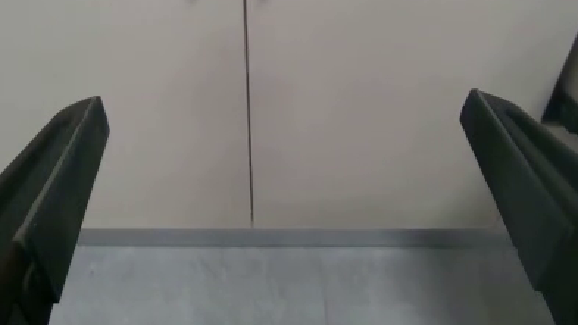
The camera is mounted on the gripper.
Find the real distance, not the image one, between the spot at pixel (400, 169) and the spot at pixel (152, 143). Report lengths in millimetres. 363
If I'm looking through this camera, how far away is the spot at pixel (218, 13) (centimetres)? 54.5
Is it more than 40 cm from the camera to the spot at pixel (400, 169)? Yes.
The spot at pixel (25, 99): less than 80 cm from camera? Yes.
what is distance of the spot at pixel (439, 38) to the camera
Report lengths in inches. 23.0
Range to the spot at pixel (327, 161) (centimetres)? 70.5
